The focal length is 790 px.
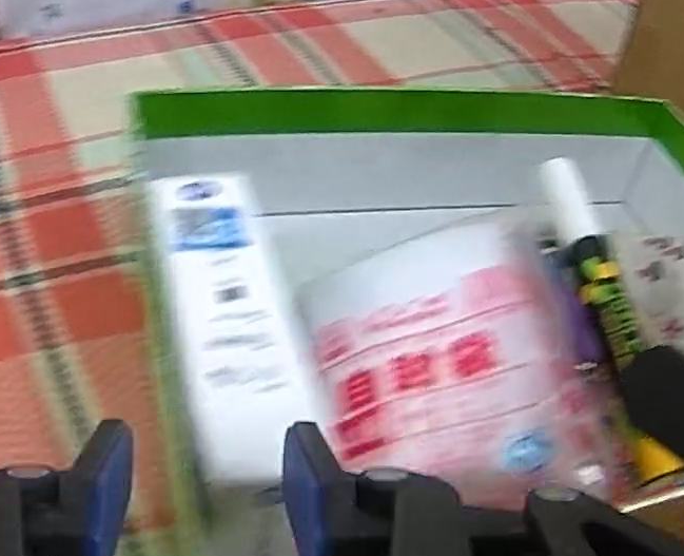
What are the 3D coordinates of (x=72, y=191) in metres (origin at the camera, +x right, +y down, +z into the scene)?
(-0.124, -0.040, 0.347)

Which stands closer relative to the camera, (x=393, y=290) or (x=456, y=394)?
(x=456, y=394)

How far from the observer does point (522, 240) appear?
265 millimetres

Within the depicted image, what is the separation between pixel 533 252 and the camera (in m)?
0.265

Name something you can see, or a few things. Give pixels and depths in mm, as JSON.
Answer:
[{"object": "green box", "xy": [394, 104], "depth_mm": 338}, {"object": "marker", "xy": [594, 268], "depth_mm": 276}]

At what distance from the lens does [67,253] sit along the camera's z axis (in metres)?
0.317

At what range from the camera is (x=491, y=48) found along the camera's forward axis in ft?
1.732

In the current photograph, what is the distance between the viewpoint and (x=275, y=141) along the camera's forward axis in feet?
1.086

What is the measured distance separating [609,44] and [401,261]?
409mm

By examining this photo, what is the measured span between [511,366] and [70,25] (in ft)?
1.279

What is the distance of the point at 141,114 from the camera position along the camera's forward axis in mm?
302

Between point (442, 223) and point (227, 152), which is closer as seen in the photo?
point (227, 152)

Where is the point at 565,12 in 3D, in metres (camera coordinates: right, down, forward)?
(0.190, -0.214, 0.606)

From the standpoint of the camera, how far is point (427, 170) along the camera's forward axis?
0.365 meters

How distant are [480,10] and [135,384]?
42.5cm

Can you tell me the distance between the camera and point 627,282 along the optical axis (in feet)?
0.952

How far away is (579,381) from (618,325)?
0.051 m

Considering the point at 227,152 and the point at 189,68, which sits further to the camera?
the point at 189,68
